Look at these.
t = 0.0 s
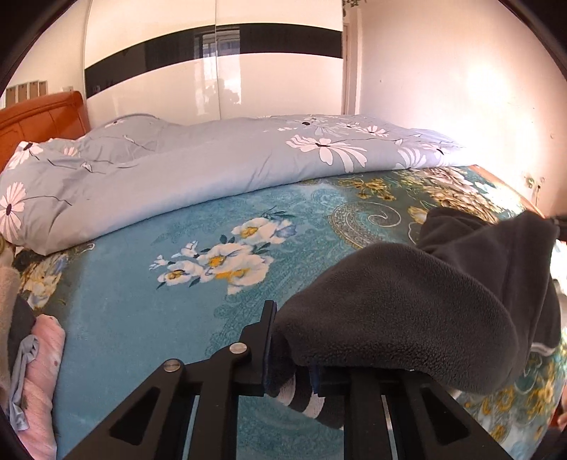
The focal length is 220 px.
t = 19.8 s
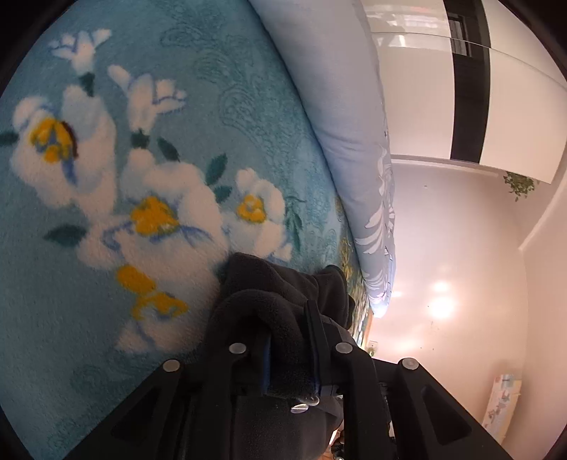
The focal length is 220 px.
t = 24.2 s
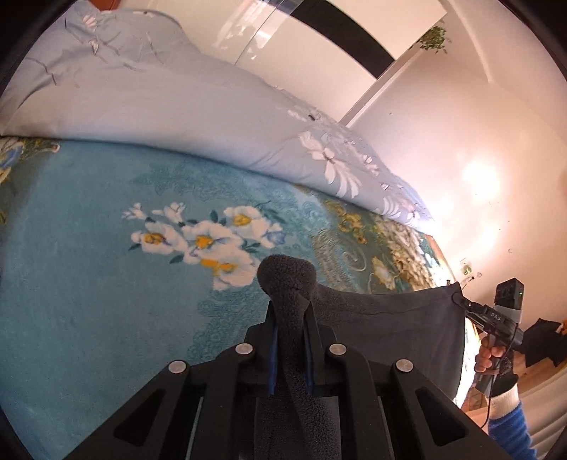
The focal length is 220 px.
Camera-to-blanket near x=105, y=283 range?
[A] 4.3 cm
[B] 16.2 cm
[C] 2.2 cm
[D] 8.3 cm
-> [B]
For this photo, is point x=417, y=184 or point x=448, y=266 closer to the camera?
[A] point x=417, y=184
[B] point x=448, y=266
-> [B]
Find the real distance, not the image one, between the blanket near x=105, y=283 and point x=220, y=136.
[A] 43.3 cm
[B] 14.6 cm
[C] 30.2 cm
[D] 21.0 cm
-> [C]
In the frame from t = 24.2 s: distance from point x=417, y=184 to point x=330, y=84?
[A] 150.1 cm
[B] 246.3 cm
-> [A]
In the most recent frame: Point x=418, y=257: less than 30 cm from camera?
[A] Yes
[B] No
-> [B]
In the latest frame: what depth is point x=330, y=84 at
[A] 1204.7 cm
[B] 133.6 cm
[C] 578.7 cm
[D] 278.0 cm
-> [B]
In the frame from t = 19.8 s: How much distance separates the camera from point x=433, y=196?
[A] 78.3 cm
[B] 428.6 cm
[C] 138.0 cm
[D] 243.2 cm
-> [D]
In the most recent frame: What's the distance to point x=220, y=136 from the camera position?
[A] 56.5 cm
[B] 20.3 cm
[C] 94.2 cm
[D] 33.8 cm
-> [D]
